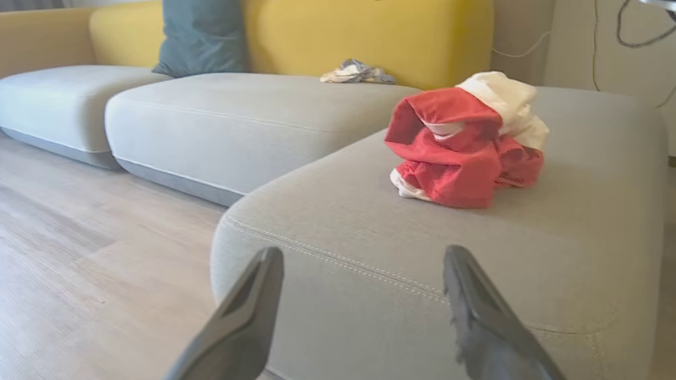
<question>Which side of the image centre has room free of the seat @ column 578, row 196, right or left?</question>
<answer>Left.</answer>
<question>If the clothing @ column 461, row 146 stays put and the seat @ column 578, row 196 is nudged sideways toward it, is the seat @ column 578, row 196 nudged right or left?</question>
<answer>Left.</answer>
<question>From which side should air be blown at the teal cushion @ column 203, row 22 to move it away from the photo's middle, left or right?</question>
<answer>Right.</answer>
